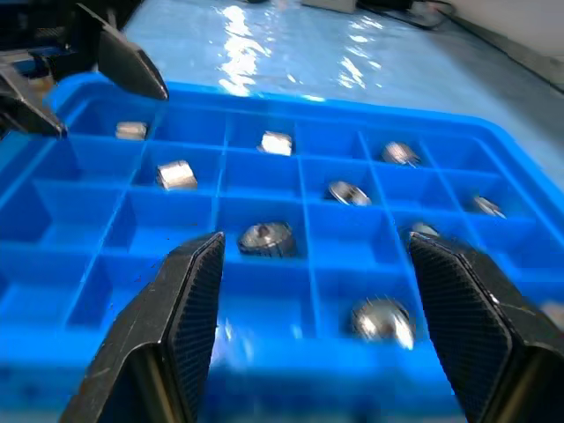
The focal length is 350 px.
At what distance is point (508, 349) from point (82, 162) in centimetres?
25.9

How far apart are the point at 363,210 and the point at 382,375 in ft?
0.38

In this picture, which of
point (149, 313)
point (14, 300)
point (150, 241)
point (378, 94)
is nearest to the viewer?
point (149, 313)

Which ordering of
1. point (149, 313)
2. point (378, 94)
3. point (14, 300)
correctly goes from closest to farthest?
point (149, 313) < point (14, 300) < point (378, 94)

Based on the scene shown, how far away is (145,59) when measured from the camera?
20.0 cm

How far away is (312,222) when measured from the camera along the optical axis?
0.22 meters

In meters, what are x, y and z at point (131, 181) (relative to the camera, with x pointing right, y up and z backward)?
(-0.088, 0.020, -0.214)

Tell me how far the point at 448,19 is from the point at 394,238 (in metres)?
0.90

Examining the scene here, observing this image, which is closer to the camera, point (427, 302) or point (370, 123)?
point (427, 302)

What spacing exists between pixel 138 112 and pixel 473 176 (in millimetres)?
262

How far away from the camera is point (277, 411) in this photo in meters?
0.14

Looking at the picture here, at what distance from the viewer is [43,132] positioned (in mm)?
148

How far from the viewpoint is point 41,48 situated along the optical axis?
192mm

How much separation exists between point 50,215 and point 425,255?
21.4 cm

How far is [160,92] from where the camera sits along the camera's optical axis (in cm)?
19.9

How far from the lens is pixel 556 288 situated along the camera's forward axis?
0.654 ft

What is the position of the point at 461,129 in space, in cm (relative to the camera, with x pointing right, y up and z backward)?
(15.9, 7.1, -29.1)

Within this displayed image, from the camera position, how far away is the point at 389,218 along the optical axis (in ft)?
0.72

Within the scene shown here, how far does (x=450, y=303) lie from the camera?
7.8 cm

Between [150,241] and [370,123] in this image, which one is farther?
[370,123]

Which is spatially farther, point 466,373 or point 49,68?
point 49,68

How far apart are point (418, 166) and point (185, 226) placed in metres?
0.18

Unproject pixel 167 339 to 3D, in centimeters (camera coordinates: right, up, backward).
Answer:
(-1.9, -2.2, -6.1)
